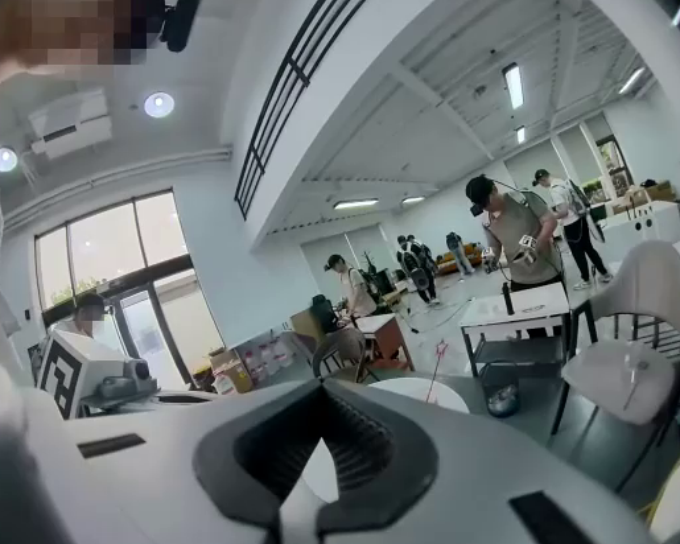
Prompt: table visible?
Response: Yes.

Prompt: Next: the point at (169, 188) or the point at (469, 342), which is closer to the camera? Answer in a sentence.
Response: Between the point at (169, 188) and the point at (469, 342), the one that comes first in depth is the point at (469, 342).

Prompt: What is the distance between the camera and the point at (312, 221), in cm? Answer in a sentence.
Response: The range from the camera to the point at (312, 221) is 491 centimetres.

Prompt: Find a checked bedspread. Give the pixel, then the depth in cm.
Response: I can't answer that: there isn't a checked bedspread in the photo.

